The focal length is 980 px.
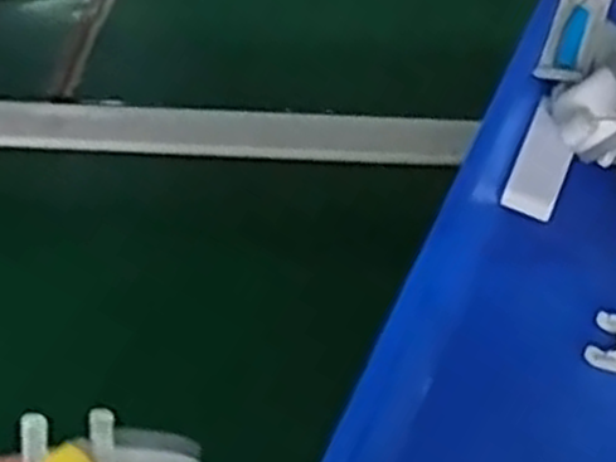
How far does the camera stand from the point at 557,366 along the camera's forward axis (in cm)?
65.3

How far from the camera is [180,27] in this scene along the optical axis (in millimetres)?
1000

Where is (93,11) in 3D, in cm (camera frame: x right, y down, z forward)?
(-17.8, -19.2, 98.1)

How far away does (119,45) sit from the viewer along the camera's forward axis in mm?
978

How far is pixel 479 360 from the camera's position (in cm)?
66.9

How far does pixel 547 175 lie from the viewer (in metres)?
0.731

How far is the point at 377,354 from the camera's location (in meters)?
0.614

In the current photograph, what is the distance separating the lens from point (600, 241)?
69.9 centimetres

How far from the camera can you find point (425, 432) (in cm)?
64.4

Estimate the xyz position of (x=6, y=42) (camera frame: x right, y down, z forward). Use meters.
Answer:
(-0.254, -0.164, 1.001)

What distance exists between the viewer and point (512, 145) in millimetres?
740

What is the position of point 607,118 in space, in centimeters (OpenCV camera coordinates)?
(21.6, -8.3, 69.5)
